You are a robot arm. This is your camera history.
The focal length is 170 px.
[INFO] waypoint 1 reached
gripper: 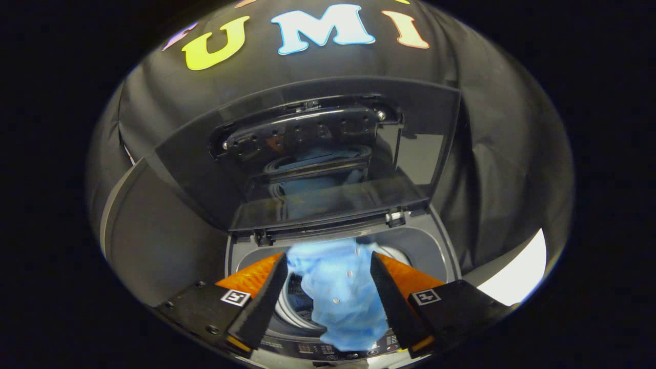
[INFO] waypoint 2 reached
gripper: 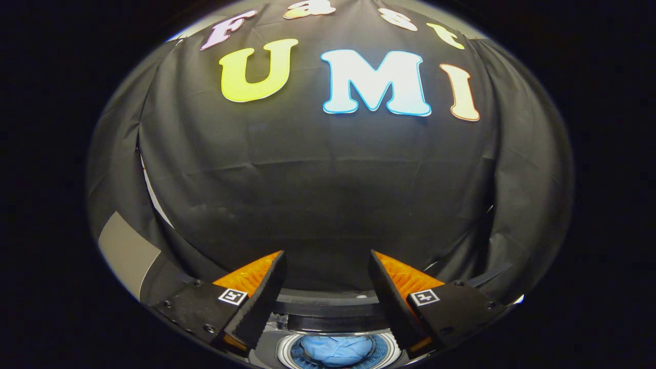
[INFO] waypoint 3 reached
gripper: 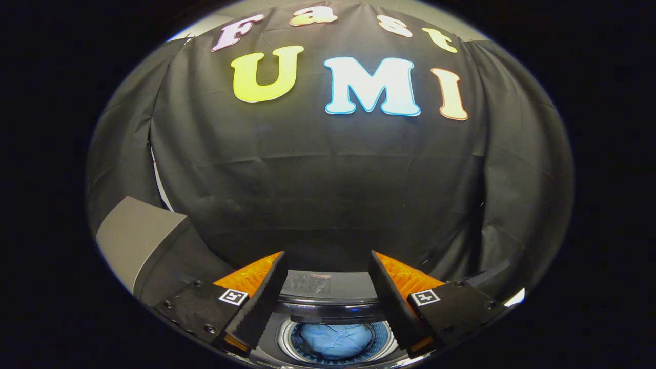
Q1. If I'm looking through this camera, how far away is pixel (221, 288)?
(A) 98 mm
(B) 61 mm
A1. B

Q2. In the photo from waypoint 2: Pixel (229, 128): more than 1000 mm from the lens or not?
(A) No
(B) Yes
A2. A

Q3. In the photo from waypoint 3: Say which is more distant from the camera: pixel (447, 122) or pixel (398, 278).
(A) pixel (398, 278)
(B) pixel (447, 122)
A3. B

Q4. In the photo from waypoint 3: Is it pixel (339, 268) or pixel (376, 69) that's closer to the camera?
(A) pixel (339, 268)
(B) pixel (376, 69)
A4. B

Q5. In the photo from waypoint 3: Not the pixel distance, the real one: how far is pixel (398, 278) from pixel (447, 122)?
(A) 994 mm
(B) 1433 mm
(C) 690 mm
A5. C

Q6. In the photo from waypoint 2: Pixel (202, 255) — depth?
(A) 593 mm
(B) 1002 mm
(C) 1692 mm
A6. A

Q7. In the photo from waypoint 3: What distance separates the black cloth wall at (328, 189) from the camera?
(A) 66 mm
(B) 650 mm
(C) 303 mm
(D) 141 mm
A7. B

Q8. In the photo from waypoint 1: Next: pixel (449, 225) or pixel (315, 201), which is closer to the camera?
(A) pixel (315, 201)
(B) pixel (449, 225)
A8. A

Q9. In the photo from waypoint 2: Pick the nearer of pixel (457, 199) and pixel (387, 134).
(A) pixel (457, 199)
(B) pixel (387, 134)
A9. B

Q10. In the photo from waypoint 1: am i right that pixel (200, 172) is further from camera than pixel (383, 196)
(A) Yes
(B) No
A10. B

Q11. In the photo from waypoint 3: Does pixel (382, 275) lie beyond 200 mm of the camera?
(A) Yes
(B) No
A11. B

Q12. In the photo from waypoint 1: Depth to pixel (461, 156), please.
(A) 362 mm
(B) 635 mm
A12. B

